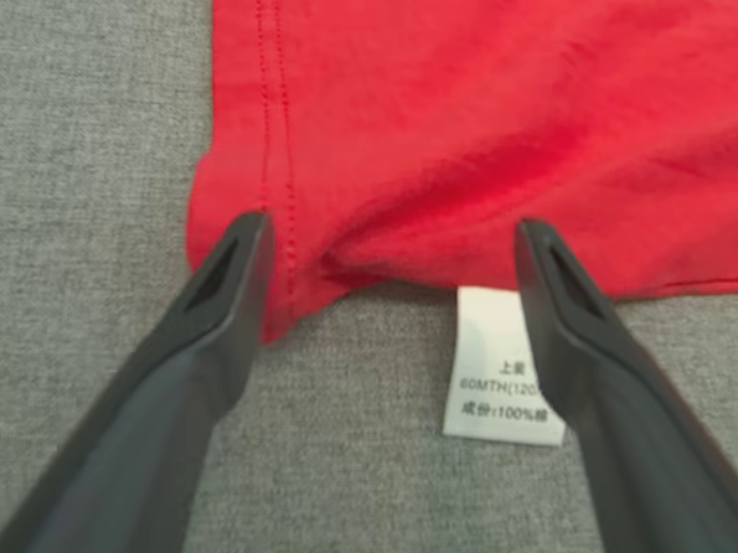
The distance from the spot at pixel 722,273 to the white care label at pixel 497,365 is 0.067 m.
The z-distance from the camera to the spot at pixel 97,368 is 0.116 m.
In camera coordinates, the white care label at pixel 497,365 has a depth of 0.122 m.
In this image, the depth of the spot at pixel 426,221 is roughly 0.132 m.
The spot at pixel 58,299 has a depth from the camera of 0.119 m.
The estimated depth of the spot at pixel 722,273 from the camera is 0.145 m.
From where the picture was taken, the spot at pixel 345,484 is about 0.118 m away.
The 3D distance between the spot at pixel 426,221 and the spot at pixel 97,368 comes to 0.072 m.
